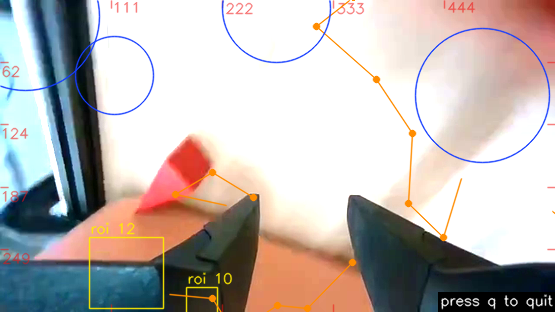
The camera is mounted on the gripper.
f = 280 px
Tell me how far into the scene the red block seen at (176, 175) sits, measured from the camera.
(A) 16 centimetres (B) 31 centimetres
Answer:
(A)
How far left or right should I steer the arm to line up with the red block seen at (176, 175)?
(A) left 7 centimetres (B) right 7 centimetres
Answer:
(A)
